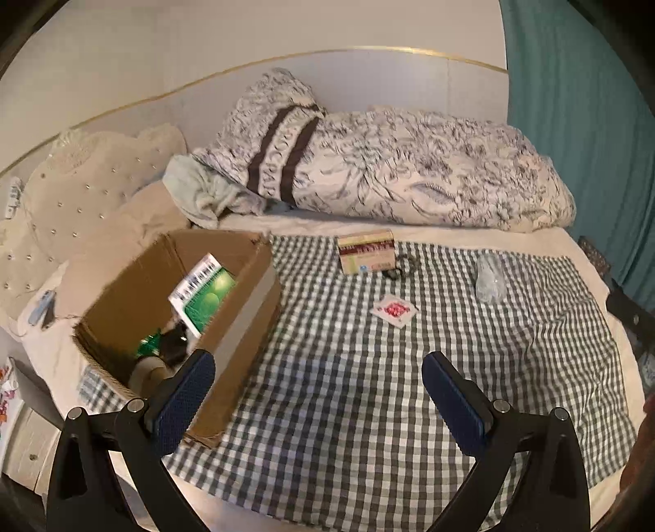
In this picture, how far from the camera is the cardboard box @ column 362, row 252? Around 45.6 centimetres.
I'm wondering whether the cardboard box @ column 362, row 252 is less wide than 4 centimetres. no
